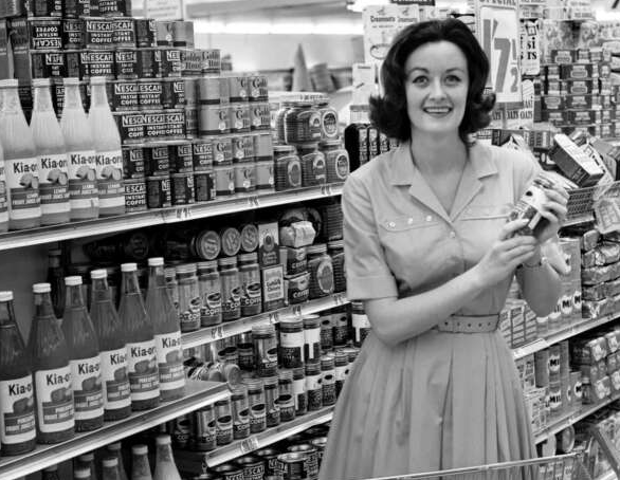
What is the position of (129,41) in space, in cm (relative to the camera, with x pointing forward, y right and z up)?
(321, -52, 57)

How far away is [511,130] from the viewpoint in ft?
14.8

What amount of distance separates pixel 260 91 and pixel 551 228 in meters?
1.46

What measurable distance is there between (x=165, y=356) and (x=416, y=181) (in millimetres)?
831

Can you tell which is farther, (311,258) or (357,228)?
(311,258)

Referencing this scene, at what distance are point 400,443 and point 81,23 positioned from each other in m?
1.43

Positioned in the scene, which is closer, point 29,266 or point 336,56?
point 29,266

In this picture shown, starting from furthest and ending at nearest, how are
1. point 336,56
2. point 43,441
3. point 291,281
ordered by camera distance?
1. point 336,56
2. point 291,281
3. point 43,441

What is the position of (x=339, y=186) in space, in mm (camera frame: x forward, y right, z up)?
(3861, 102, 186)

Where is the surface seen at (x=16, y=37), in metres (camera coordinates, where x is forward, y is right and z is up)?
(3.00, -0.78, 0.54)

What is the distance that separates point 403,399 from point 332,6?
58.5ft

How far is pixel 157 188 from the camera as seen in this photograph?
10.4ft

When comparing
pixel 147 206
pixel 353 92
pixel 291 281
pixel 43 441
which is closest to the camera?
pixel 43 441

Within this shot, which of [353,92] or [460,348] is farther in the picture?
[353,92]

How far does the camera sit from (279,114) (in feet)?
12.5

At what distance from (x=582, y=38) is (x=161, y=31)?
252 centimetres

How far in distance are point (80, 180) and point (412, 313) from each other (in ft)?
2.94

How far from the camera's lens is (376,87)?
4.40m

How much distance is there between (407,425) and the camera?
2.73 m

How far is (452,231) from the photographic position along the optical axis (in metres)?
2.69

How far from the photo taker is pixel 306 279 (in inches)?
149

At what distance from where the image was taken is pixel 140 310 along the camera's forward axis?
295 centimetres

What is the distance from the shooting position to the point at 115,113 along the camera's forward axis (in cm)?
313
